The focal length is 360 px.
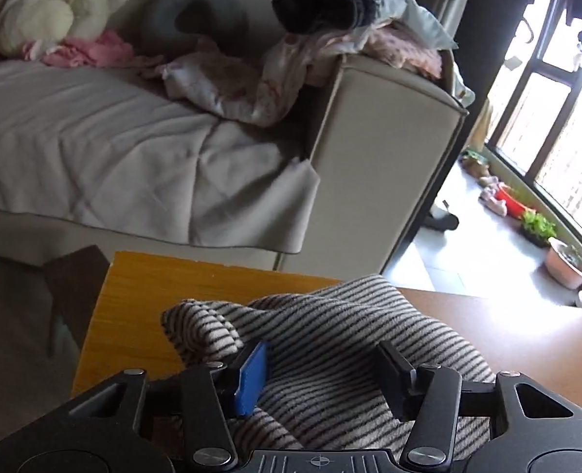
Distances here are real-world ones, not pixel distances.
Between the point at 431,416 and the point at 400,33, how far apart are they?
0.652 metres

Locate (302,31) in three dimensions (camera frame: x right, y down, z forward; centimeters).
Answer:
(1.4, -36.6, 57.8)

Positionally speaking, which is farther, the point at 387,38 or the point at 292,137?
the point at 292,137

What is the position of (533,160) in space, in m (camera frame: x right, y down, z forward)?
(1.943, -0.652, 2.442)

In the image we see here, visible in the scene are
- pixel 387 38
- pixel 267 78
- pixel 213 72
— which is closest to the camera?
pixel 387 38

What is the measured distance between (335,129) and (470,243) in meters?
1.321

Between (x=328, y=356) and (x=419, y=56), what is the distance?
622 mm

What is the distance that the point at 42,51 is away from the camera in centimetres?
76.0

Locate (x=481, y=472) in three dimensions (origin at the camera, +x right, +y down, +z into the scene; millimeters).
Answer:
(34, 42, 49)

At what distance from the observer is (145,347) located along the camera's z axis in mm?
184

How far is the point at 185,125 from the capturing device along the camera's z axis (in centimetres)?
62.1

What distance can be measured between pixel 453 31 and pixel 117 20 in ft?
3.170

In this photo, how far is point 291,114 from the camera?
68.1 centimetres

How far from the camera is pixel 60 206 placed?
1.992ft

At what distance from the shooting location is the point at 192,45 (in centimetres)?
87.7

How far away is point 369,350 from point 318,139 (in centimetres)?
50.9

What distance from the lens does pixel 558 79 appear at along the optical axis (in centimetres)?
215.9

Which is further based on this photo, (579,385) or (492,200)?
(492,200)

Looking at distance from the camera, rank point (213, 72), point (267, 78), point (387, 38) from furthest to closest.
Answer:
1. point (213, 72)
2. point (267, 78)
3. point (387, 38)

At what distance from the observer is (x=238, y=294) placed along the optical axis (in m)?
0.235

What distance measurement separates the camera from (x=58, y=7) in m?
0.756

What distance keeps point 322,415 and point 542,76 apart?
3431mm

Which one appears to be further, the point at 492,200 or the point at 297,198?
the point at 492,200
